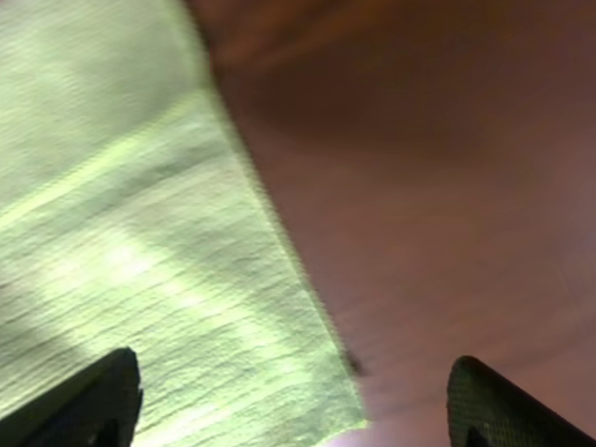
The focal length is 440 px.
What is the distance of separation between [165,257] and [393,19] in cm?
13.8

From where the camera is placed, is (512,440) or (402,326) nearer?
(512,440)

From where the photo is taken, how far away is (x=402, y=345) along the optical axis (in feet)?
0.632

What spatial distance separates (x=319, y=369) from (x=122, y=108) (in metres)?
0.140

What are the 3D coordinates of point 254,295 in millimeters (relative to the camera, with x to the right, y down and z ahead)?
(-19, 31, 189)

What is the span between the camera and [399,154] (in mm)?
186

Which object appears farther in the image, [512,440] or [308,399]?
[308,399]

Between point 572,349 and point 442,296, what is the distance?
0.064 metres

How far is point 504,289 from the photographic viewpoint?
0.192 metres

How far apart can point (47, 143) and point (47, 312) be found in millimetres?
73

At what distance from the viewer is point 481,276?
0.191 m

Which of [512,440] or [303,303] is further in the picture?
[303,303]

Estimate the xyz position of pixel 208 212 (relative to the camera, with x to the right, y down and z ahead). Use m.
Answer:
(-0.038, -0.005, 0.186)

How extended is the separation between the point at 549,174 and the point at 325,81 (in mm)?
104

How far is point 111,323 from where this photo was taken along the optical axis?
0.189 metres

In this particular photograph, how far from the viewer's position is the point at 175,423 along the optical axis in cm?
19.3

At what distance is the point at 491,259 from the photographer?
0.191m

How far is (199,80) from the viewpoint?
0.595 ft

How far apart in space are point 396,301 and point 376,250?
24 millimetres

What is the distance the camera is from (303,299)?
0.190m

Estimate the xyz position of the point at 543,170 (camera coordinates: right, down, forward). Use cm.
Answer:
(10.5, -2.3, 18.9)
